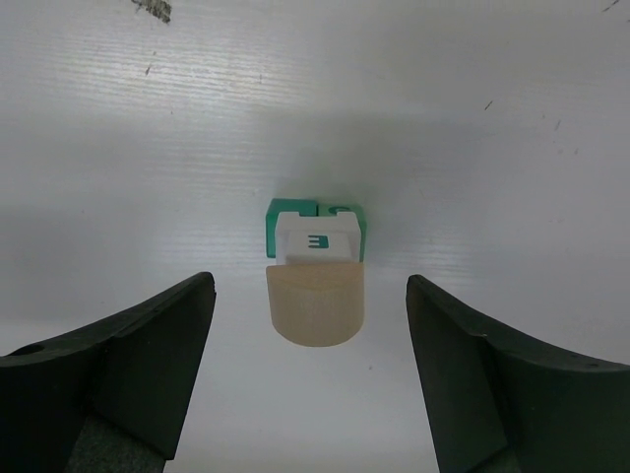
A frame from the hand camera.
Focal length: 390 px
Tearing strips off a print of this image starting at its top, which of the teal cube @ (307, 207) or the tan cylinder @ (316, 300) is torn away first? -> the teal cube
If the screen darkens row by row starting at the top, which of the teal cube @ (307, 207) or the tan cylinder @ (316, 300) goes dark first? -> the teal cube
